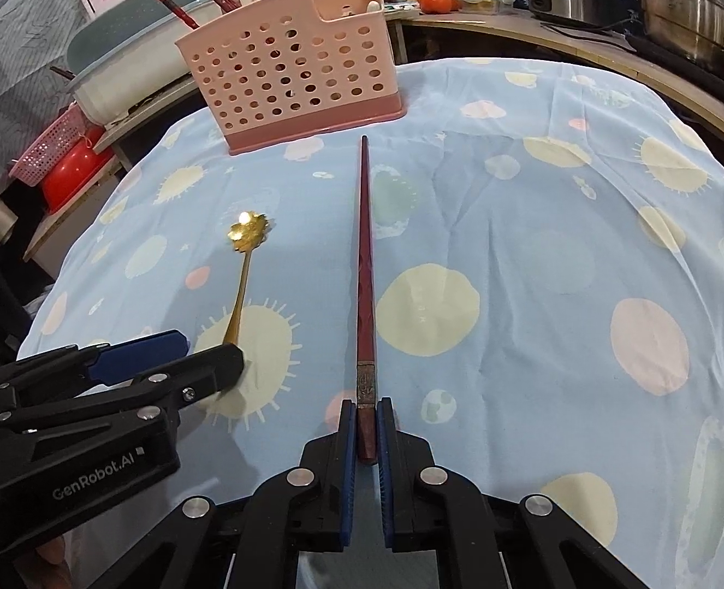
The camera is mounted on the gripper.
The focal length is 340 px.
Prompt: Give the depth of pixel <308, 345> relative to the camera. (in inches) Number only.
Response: 5.9

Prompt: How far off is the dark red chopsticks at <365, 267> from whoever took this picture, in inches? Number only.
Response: 6.5

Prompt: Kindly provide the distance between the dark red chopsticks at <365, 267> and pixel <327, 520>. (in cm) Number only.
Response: 12.1

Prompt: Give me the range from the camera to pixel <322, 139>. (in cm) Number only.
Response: 27.5

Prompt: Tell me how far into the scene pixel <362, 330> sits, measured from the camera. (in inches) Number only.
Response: 5.6

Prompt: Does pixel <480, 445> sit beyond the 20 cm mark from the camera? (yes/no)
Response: No

